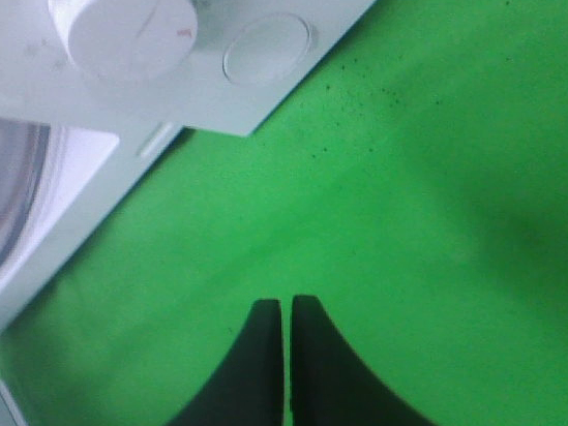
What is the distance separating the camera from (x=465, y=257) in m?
0.186

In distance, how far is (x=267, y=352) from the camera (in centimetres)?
9.2

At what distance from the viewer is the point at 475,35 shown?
18.9 cm

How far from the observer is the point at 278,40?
0.182m

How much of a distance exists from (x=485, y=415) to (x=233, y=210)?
137 millimetres

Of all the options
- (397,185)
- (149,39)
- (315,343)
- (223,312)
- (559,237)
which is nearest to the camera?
(315,343)

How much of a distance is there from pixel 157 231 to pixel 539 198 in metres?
0.191

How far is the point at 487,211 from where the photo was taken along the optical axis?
18.3 centimetres

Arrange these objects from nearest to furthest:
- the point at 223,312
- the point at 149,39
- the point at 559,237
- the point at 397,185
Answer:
the point at 149,39 → the point at 559,237 → the point at 397,185 → the point at 223,312

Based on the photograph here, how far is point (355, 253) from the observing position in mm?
212

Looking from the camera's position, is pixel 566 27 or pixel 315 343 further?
pixel 566 27

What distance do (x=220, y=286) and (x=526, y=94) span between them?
15.7 cm

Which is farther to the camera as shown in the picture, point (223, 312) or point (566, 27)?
point (223, 312)

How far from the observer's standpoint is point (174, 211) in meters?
0.278

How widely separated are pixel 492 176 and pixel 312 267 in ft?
0.267

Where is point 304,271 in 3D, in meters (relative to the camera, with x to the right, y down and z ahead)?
(0.009, 0.025, 0.226)

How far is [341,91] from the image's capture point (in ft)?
0.716

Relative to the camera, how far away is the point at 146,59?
14.6 centimetres

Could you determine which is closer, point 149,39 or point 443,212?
point 149,39

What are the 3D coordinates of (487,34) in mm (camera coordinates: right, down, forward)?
(73, -64, 186)

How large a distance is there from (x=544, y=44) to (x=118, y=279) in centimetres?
24.4

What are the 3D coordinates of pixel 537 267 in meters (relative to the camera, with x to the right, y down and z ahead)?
(0.083, 0.018, 0.173)
